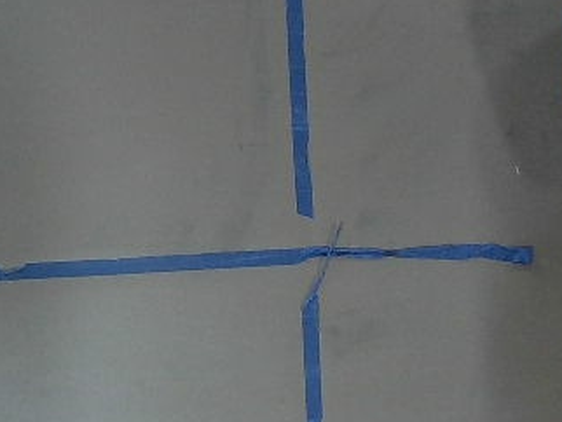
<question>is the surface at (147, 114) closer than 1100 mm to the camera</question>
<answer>Yes.</answer>
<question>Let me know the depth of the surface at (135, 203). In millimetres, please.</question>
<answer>491 mm.</answer>
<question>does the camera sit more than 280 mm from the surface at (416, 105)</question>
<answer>Yes.</answer>
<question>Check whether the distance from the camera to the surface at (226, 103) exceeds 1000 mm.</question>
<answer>No.</answer>
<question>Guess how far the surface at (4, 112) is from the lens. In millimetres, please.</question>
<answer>487 mm.</answer>
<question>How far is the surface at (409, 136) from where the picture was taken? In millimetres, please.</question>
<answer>501 mm.</answer>
